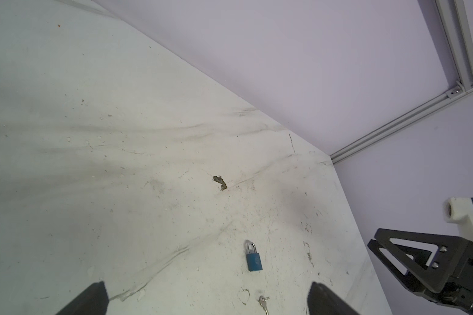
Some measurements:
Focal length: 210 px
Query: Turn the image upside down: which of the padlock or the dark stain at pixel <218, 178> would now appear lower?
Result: the dark stain
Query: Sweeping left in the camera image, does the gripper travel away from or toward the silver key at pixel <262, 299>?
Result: away from
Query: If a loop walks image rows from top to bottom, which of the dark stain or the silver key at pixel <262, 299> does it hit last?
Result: the silver key
